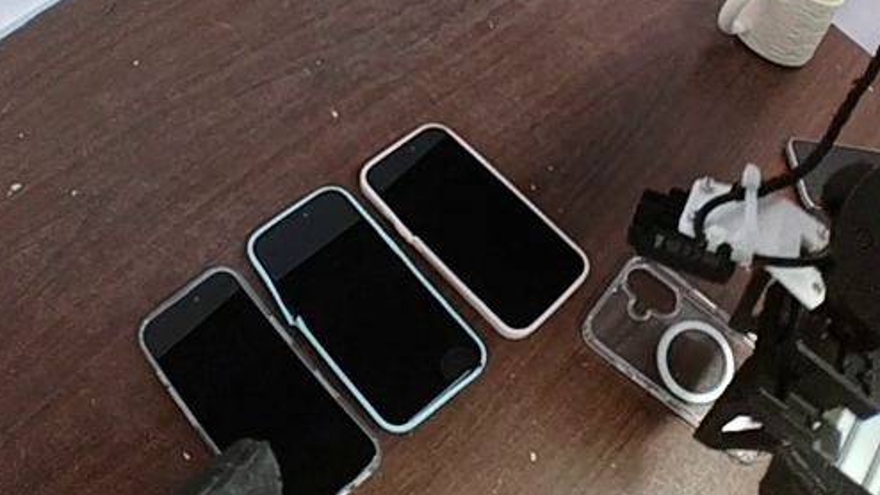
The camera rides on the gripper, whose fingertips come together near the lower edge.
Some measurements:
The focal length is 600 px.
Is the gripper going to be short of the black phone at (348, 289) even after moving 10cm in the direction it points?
yes

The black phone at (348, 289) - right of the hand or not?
no

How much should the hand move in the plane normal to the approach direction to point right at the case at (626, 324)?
Aligning the claw with the case at (626, 324) in the tool frame takes 6.6cm right and 15.3cm down.

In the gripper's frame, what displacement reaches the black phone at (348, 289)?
The TCP reaches the black phone at (348, 289) after a tool-frame translation of 10.2cm left, 11.4cm down and 21.7cm forward.

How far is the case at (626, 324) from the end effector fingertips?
The case at (626, 324) is located 28.9cm from the end effector's fingertips.

